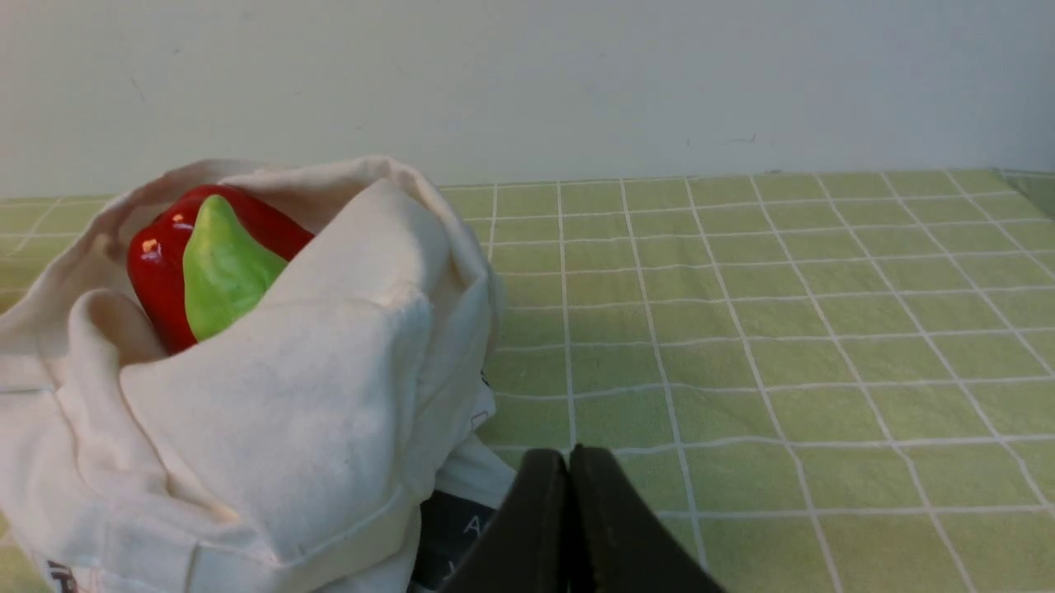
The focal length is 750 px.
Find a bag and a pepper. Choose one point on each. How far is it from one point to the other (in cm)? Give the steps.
Bag: at (218, 468), depth ≈ 20.1 cm
Pepper: at (214, 249), depth ≈ 25.1 cm
Offset across the image ≈ 6.7 cm
Depth offset = 25.1 - 20.1 = 5.0 cm
Distance = √(offset across the image² + depth offset²) = √(6.7² + 5.0²) = 8.4 cm
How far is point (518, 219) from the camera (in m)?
0.539
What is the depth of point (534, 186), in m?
0.585
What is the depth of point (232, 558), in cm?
19.9
